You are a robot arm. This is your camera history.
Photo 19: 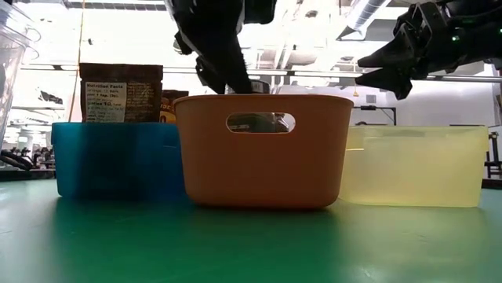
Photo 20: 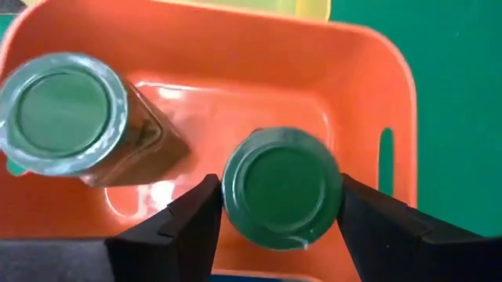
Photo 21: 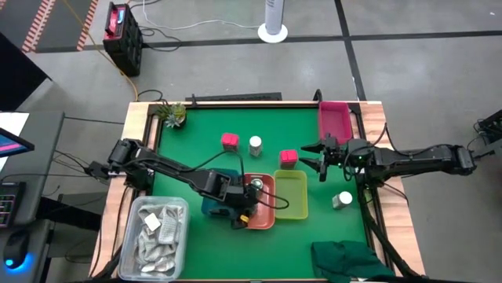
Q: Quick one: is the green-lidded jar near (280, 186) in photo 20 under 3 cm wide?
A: No
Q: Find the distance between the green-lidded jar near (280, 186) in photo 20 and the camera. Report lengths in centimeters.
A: 8.7 cm
